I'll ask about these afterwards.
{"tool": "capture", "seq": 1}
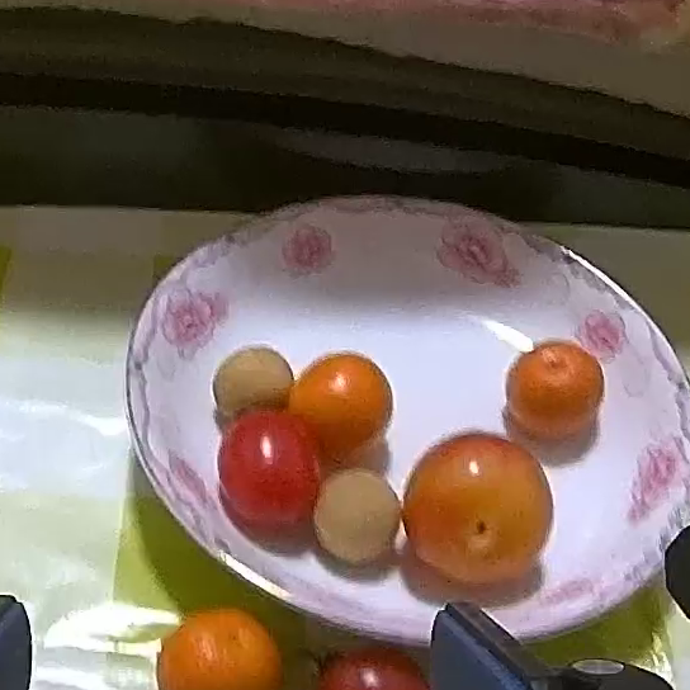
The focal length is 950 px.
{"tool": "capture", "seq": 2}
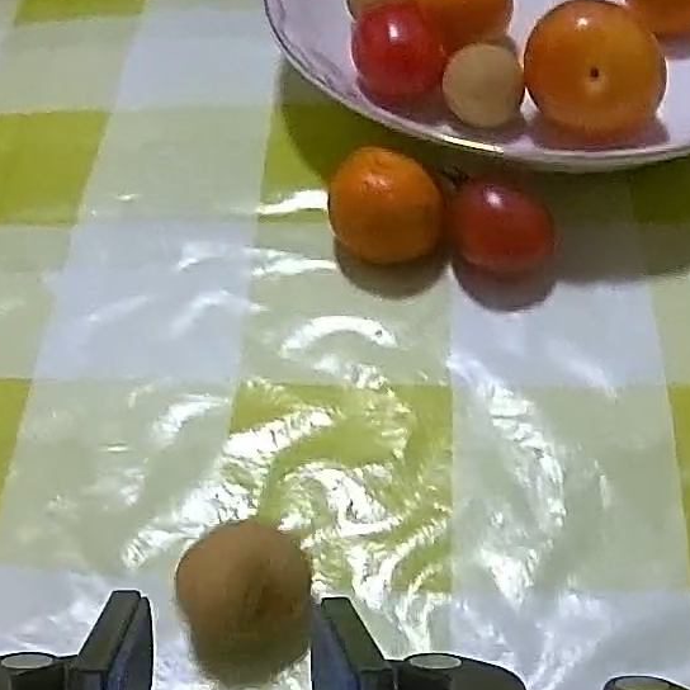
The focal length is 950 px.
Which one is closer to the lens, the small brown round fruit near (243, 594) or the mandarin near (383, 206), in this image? small brown round fruit
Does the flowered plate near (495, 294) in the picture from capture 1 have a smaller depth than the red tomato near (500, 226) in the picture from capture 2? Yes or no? No.
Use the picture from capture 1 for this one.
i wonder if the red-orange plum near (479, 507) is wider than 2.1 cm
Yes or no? Yes.
